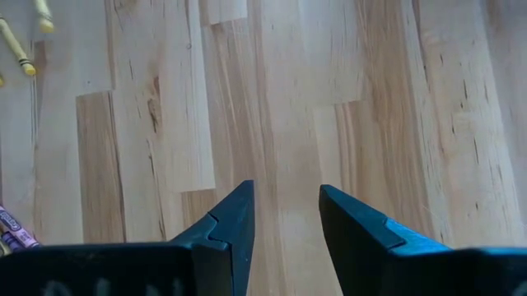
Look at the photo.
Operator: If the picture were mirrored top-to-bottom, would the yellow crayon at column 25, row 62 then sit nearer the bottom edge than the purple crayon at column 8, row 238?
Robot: yes
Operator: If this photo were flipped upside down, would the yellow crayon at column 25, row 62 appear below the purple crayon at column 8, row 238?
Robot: yes
